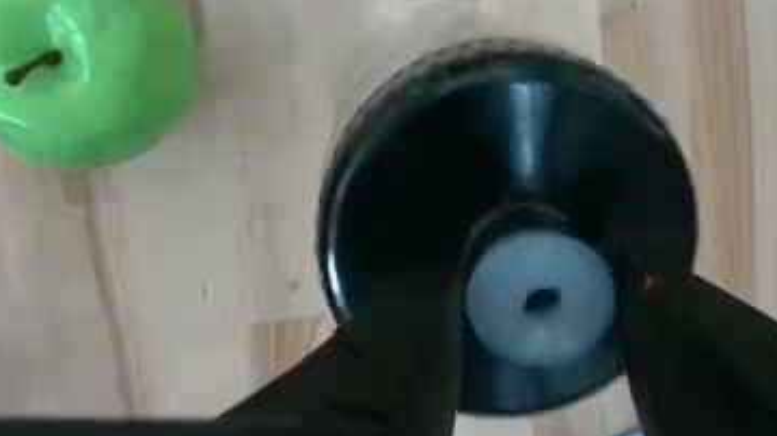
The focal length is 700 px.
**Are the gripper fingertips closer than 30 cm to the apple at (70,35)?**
yes

